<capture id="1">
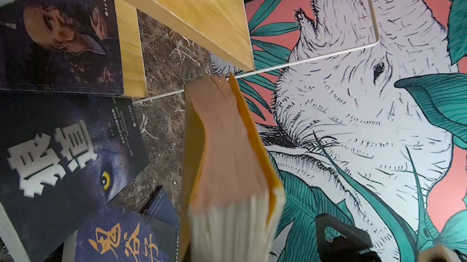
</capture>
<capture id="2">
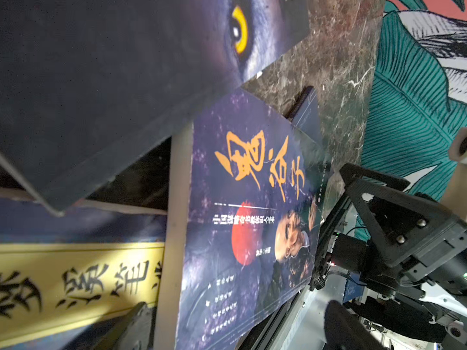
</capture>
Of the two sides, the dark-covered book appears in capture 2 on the left.
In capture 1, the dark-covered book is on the left.
